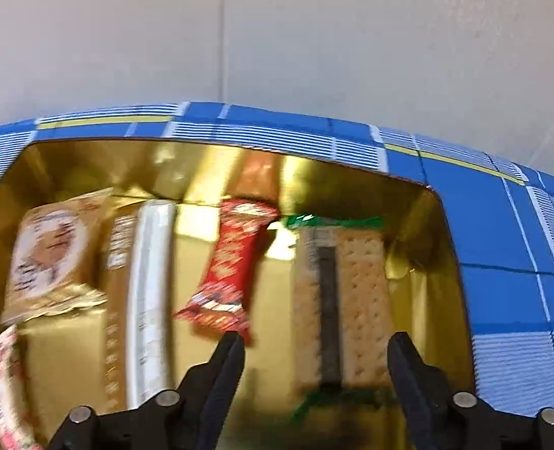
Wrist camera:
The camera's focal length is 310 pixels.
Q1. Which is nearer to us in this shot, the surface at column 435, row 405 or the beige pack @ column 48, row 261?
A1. The surface at column 435, row 405.

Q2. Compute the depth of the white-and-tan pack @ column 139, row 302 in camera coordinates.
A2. 0.147 m.

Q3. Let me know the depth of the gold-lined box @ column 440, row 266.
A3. 0.139 m.

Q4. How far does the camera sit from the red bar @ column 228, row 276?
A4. 0.152 m.

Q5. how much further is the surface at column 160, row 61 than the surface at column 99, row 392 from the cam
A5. 0.135 m.

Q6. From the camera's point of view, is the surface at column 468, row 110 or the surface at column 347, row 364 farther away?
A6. The surface at column 468, row 110.

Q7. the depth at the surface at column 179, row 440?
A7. 0.060 m.

